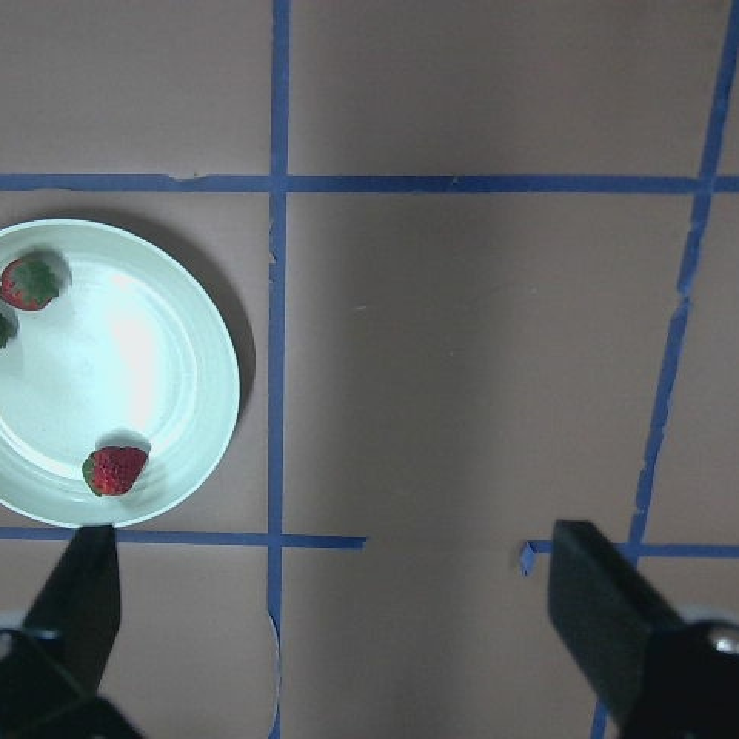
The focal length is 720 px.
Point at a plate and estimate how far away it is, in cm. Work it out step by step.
Pixel: (125, 362)
Edge pixels: (76, 220), (76, 525)
Apparent span = 525 − 220 = 305 px
Actual span ≈ 19.3 cm
Distance = focal length × actual span / apparent span = 720 × 19.3 / 305 = 45.6 cm
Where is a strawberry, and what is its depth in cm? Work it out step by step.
Pixel: (111, 468)
Edge pixels: (82, 471), (139, 471)
Apparent span = 139 − 82 = 57 px
Actual span ≈ 3.4 cm
Distance = focal length × actual span / apparent span = 720 × 3.4 / 57 = 42.9 cm
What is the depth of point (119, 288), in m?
0.429
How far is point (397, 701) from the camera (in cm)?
52.4
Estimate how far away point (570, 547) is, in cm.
13.4
